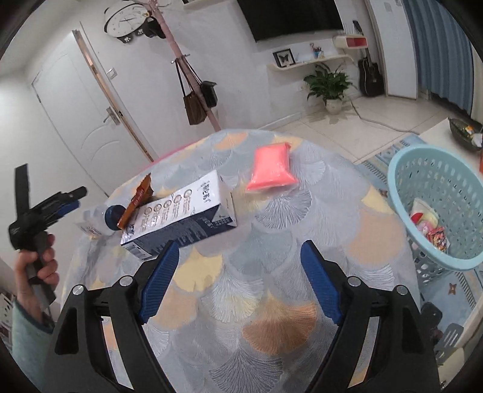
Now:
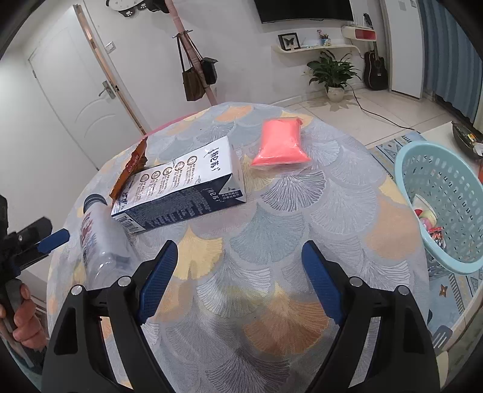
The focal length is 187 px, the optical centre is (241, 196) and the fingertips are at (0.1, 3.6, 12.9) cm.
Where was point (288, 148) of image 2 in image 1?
[277, 172]
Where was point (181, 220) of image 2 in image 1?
[182, 246]
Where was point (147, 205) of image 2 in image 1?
[151, 234]
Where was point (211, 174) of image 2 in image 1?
[203, 205]
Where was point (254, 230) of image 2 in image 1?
[249, 247]
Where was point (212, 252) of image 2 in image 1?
[213, 268]
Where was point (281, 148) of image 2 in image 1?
[271, 173]
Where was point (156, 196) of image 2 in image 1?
[159, 227]
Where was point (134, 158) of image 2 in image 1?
[139, 192]
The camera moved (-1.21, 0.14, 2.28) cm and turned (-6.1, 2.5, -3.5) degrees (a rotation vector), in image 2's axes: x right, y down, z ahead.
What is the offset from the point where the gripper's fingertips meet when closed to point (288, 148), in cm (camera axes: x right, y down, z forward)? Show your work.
In image 1: (277, 172)
Lens distortion: too large to triangulate
Estimated depth: about 15.9 cm
Right of the camera: about 4.2 cm
Down from the camera: about -4.3 cm
From the fingertips = (right, down, depth) - fingertips = (4.2, -4.3, 15.9) - (0.1, 3.6, 12.9) = (4.1, -7.9, 3.0) cm
Between the fingers? no
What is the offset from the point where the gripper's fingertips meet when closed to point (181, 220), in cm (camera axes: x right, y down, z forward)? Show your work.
In image 1: (182, 246)
Lens distortion: small
Without the rotation = (182, 246) rotated by (6.1, -2.5, 3.5) degrees = (172, 222)
Parallax in x = 172 - 181 = -9 px, too small to triangulate
Estimated depth: about 16.7 cm
Right of the camera: about -5.6 cm
Down from the camera: about 2.2 cm
From the fingertips = (right, down, depth) - fingertips = (-5.6, 2.2, 16.7) - (0.1, 3.6, 12.9) = (-5.7, -1.4, 3.8) cm
Between the fingers? no
